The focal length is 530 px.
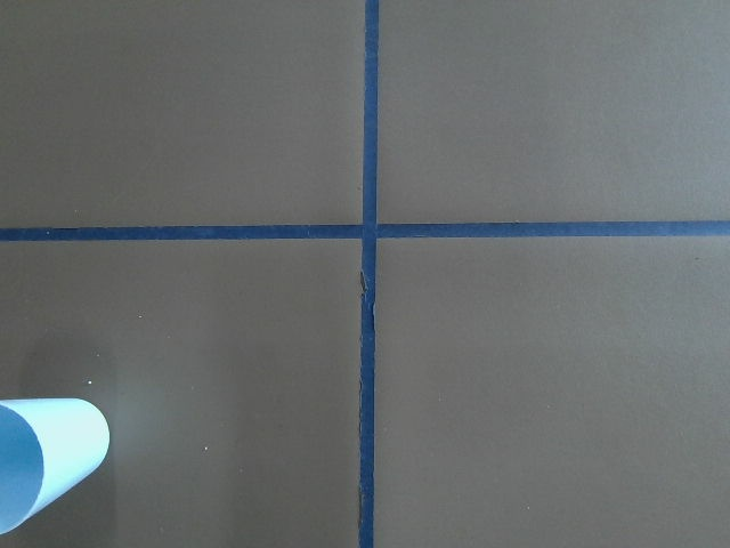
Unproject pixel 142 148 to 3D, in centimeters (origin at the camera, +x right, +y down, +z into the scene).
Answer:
(-17.1, -9.4, 40.2)

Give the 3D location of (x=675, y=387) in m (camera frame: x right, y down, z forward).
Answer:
(0.209, 0.078, 0.356)

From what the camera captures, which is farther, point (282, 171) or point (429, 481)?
point (282, 171)

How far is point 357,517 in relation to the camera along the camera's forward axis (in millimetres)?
367

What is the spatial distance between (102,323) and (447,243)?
0.863ft

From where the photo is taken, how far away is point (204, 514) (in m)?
0.377

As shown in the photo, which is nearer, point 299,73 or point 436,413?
point 436,413

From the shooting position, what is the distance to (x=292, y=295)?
1.258 feet

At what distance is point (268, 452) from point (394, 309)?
136 mm

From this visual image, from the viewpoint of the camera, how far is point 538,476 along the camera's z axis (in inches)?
14.14

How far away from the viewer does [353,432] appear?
14.66 inches

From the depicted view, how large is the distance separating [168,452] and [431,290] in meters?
0.224

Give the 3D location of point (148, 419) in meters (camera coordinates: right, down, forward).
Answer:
(-0.159, 0.108, 0.386)

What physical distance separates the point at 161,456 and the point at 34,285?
0.162 metres

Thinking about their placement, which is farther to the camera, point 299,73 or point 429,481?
point 299,73

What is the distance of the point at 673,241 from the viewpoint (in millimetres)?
363

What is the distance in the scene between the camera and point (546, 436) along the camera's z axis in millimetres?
361

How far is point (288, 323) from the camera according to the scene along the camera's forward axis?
0.382 meters

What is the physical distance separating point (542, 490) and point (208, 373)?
0.248 metres

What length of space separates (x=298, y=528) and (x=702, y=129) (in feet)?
1.303

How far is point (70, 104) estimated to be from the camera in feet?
1.345
